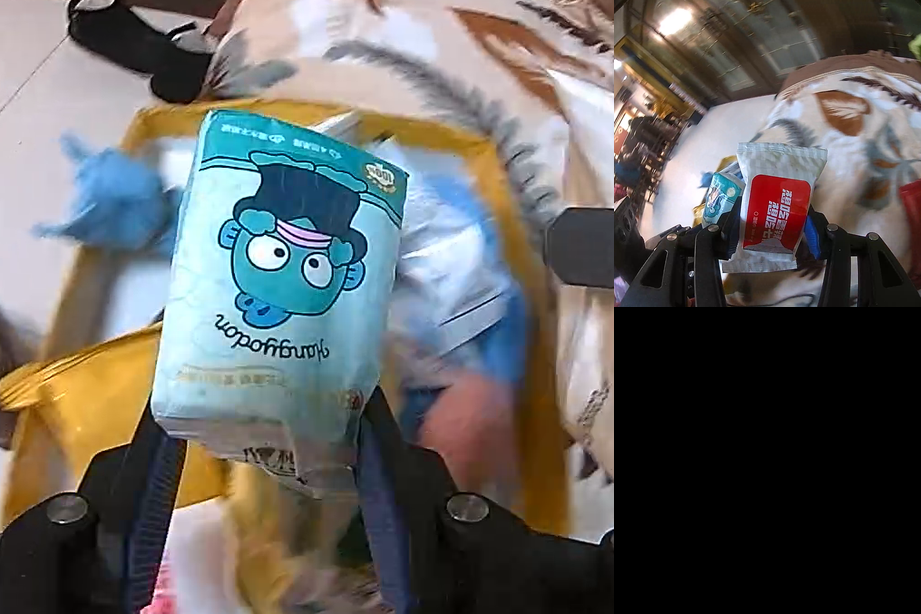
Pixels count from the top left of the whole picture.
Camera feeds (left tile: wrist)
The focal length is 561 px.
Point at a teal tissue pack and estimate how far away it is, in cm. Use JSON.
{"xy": [283, 289], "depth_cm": 10.7}
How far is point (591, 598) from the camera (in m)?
0.06
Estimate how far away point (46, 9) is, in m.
1.12
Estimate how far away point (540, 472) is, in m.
0.18
